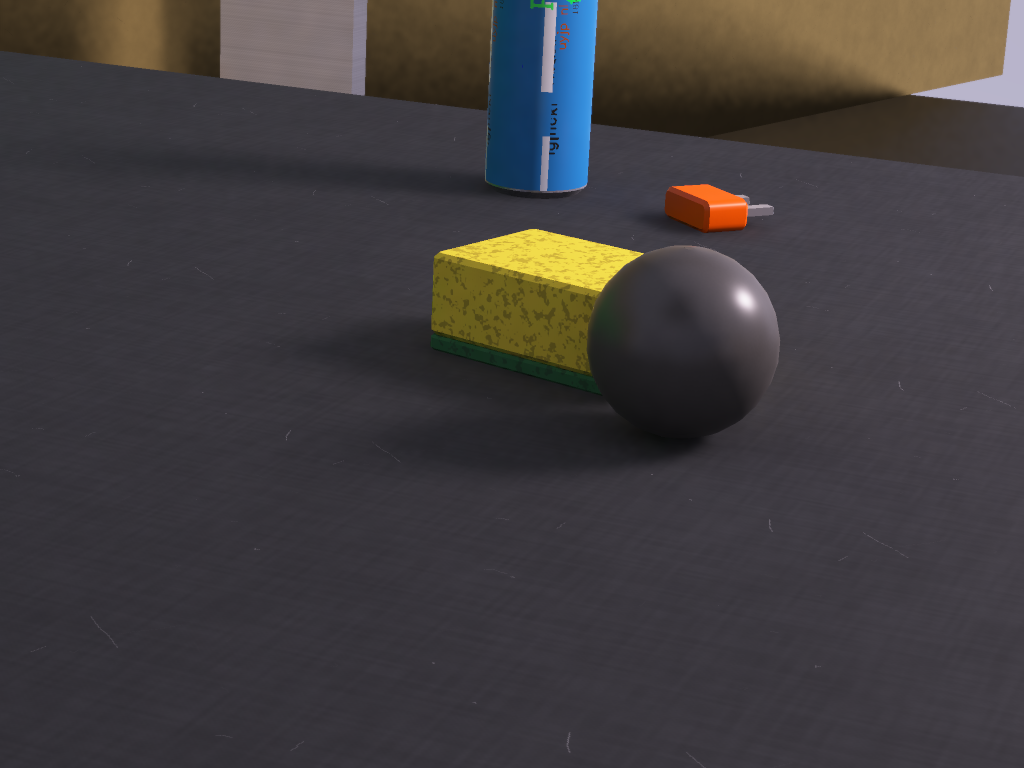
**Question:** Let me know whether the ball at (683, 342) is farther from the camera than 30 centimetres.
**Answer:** yes

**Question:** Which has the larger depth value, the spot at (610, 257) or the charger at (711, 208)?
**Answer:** the charger at (711, 208)

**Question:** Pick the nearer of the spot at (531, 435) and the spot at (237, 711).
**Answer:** the spot at (237, 711)

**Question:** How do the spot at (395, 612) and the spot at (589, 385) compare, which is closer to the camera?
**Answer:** the spot at (395, 612)

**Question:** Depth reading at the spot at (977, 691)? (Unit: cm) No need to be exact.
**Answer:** about 59 centimetres

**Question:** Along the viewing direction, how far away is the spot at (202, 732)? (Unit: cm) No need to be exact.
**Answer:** about 54 centimetres

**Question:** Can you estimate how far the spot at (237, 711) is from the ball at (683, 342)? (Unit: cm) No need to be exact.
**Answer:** about 24 centimetres

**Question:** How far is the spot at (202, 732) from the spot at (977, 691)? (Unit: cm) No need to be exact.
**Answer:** about 20 centimetres

